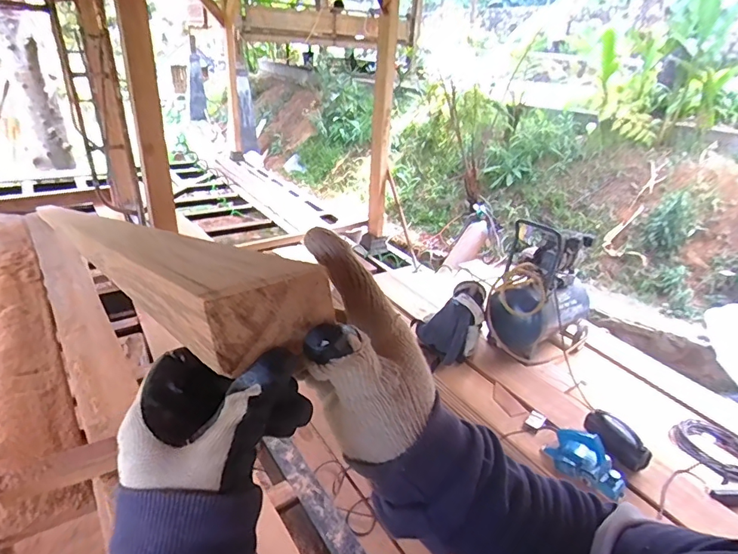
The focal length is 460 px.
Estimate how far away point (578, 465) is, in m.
1.463
